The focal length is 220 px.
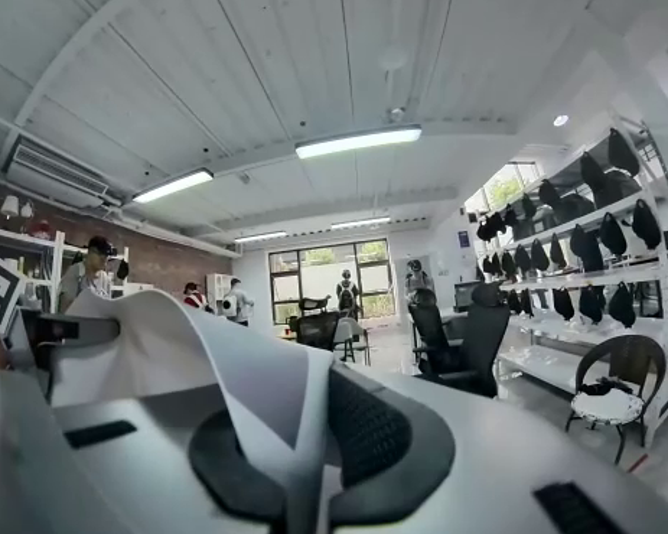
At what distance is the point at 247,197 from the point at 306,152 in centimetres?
186.7

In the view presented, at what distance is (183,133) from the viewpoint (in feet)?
5.657

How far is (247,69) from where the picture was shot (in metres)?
1.233

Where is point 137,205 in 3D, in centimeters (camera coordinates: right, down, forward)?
(-332.1, -100.7, 285.3)

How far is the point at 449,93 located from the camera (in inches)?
61.41

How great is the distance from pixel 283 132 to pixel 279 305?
14.073 ft

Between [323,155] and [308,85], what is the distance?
39.96 inches

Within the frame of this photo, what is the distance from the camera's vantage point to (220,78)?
1.249 metres

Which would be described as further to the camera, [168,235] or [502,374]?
[168,235]

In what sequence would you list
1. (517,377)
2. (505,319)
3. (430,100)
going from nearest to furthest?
(505,319) < (430,100) < (517,377)

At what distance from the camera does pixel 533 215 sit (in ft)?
4.717

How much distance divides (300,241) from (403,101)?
419.9cm

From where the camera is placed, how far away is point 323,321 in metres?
2.047

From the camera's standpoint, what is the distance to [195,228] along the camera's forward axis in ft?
14.029

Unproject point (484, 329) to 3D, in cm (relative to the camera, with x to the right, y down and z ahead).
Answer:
(102.6, 43.8, 130.2)

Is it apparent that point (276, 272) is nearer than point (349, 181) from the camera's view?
No

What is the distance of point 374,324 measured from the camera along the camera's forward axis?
17.012 ft
